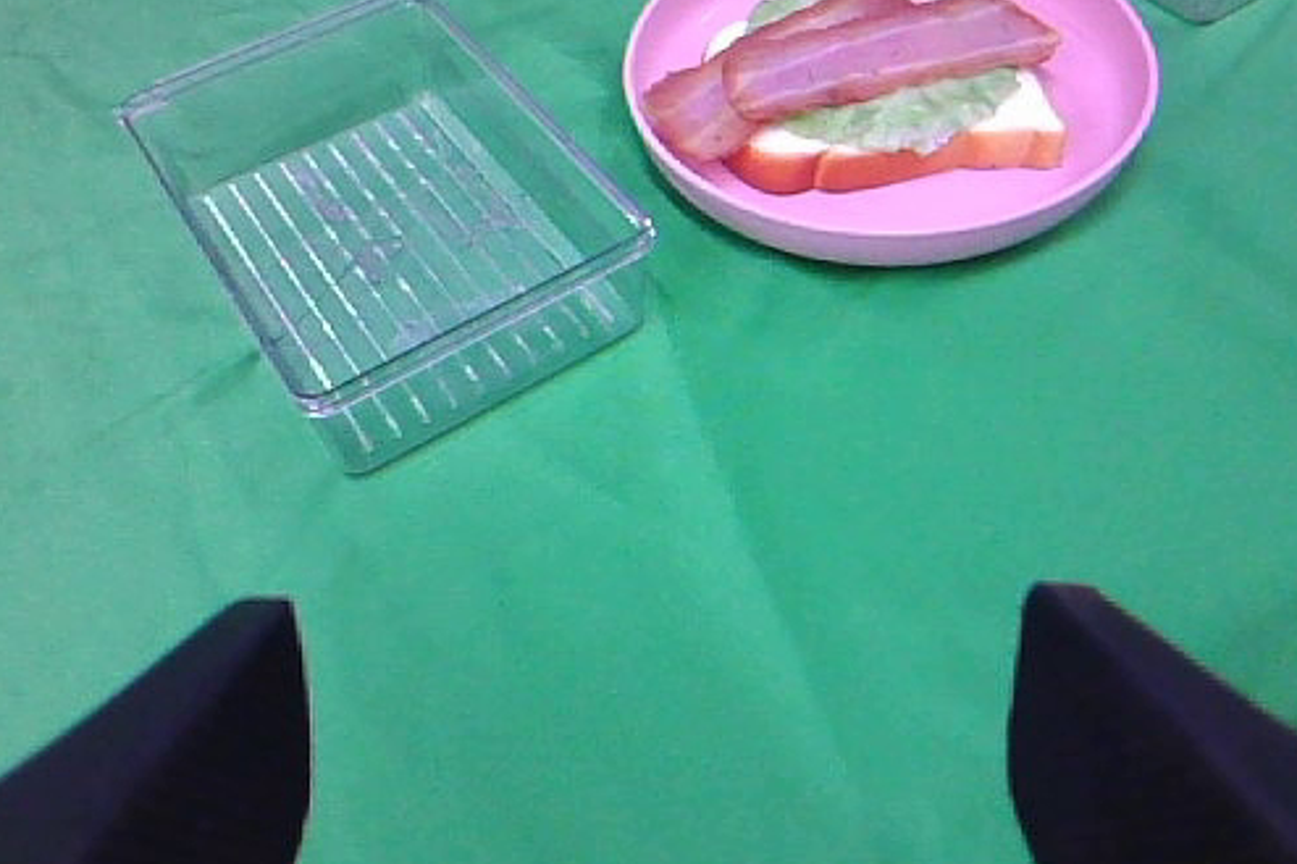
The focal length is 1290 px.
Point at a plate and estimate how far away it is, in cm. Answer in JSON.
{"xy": [941, 216], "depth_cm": 50.0}
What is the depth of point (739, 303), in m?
0.483
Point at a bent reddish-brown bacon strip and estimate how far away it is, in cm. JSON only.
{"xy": [964, 32], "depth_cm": 52.6}
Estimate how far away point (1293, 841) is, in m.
0.077
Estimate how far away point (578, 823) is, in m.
0.362
